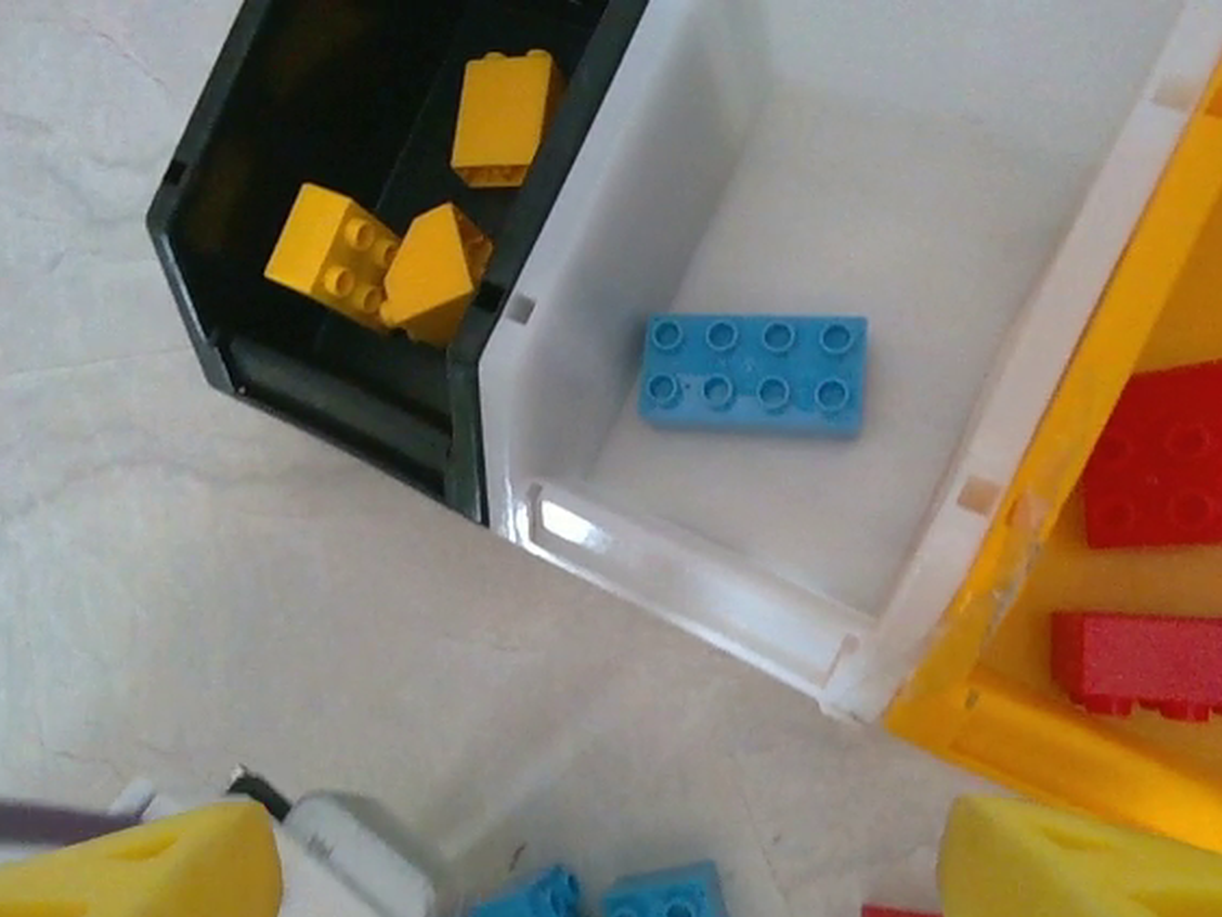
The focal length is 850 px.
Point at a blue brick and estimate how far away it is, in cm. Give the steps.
Position in the image: (755, 373)
Endpoints: (640, 373), (865, 378)
Size in pixels = sqrt((865 - 640)**2 + (378 - 373)**2) = 225 px
True size ~ 6.4 cm
Distance from the camera = focal length * true size / size in pixels = 850 * 6.4 / 225 = 24.2 cm
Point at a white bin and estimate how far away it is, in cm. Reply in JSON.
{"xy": [776, 586], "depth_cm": 22.1}
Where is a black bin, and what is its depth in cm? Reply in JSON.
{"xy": [343, 391], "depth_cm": 26.3}
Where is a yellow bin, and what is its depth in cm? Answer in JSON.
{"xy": [1058, 748], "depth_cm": 19.3}
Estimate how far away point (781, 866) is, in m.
0.250
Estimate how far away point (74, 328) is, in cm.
35.8
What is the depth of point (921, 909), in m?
0.237
